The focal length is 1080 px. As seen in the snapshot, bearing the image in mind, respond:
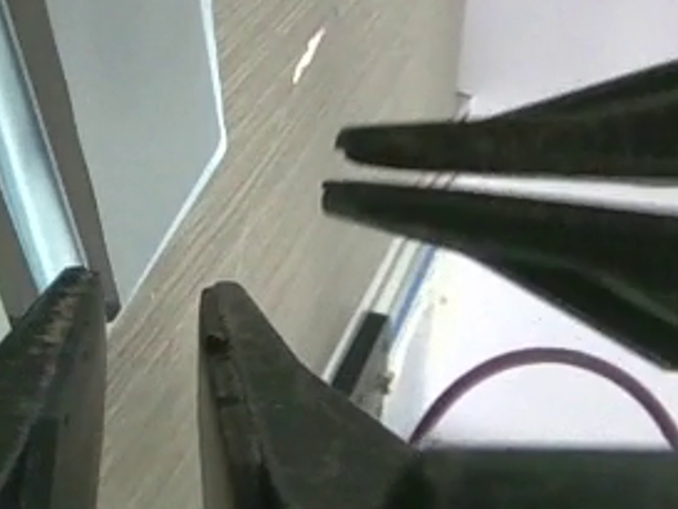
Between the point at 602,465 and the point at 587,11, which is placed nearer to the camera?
the point at 602,465

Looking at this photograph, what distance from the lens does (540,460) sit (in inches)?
1.44

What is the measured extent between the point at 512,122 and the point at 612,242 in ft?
0.072

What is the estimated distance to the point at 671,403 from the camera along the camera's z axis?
0.723 m

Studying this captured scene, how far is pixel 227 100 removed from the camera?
0.268 metres

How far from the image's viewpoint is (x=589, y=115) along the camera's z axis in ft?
0.528

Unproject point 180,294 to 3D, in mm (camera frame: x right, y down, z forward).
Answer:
(-40, 10, 268)

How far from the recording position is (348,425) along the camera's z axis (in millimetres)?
93

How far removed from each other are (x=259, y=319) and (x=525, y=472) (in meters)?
0.090

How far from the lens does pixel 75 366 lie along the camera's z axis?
0.351 ft

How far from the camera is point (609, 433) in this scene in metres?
0.758

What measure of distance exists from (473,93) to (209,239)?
1.333 ft

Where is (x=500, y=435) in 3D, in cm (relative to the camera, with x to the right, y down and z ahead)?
(10.6, 12.3, 77.6)

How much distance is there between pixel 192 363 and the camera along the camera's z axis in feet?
0.943

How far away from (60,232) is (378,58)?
10.35 inches

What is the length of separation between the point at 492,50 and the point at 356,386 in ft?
0.863

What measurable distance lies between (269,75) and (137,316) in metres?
0.088

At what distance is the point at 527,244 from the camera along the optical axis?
0.162 metres

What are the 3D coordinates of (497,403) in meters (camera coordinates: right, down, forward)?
(0.104, 0.100, 0.770)
